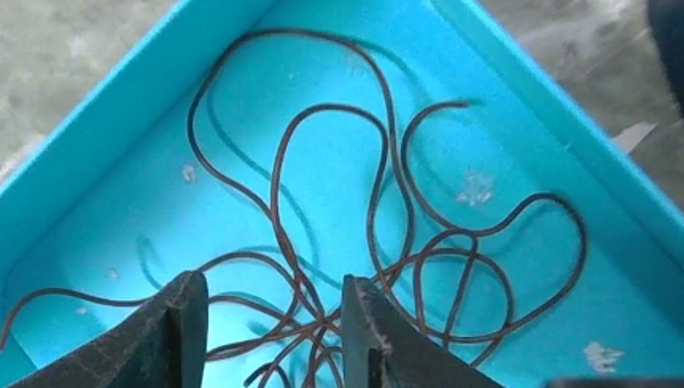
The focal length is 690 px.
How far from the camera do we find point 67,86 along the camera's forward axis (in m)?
0.236

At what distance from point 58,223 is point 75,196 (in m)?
0.015

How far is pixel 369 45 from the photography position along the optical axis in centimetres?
21.7

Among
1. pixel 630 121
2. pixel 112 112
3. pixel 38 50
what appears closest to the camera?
pixel 112 112

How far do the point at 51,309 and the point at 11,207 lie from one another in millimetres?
59

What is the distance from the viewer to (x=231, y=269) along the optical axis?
0.227m

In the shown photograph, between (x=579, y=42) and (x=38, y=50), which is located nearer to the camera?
(x=579, y=42)

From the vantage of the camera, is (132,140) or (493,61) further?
(132,140)

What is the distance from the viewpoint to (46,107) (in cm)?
23.7

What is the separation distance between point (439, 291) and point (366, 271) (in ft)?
0.078

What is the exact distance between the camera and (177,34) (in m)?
0.180

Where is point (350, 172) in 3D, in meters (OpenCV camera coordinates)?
(0.002, -0.007, 0.221)

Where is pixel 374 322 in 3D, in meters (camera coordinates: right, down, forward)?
(0.005, 0.021, 0.111)

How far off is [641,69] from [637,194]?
0.187 feet

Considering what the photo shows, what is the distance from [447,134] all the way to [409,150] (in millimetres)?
13

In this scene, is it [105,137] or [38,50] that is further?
[38,50]

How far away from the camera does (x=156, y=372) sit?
10.6cm

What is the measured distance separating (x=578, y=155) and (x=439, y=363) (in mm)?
130

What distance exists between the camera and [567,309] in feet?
0.700

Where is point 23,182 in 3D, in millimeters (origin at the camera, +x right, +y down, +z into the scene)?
(-87, -3, 182)

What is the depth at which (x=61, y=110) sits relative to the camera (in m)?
0.237

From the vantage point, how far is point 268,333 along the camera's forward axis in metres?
0.226

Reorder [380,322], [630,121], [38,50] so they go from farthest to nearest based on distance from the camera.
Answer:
[38,50] > [630,121] > [380,322]
